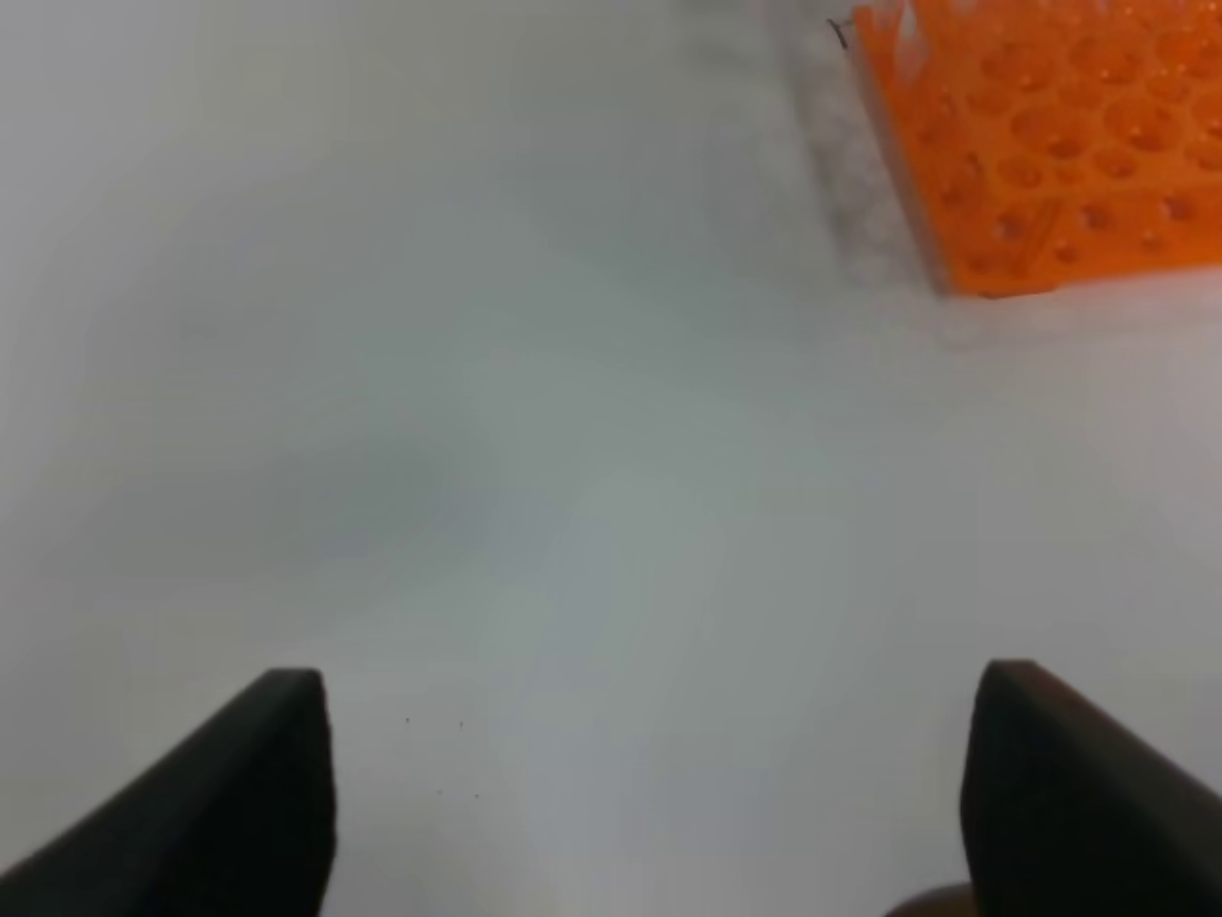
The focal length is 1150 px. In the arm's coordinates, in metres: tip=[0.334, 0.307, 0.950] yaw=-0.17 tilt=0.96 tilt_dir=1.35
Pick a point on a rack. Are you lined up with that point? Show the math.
Rack: at (1060, 144)
Going straight down, the gripper lands: below the picture
Error right in the picture ≈ 0.165 m
Error up in the picture ≈ 0.272 m
Picture right, in the arm's axes = (cos(yaw), sin(yaw)) = (cos(-0.17), sin(-0.17)) = (0.986, -0.169)
Picture up, in the arm's axes = (-sin(yaw), cos(yaw)) = (0.169, 0.986)
Move = error right × picture right + error up × picture up = 0.165 × (0.986, -0.169) + 0.272 × (0.169, 0.986) = (0.209, 0.240) m
New position = tip + move = (0.334, 0.307) + (0.209, 0.240) = (0.543, 0.547) m
Distance to move = √(0.209² + 0.240²) = 0.318 m
Lined up (within 0.02 m)? 0.318 ≥ 0.02, so no
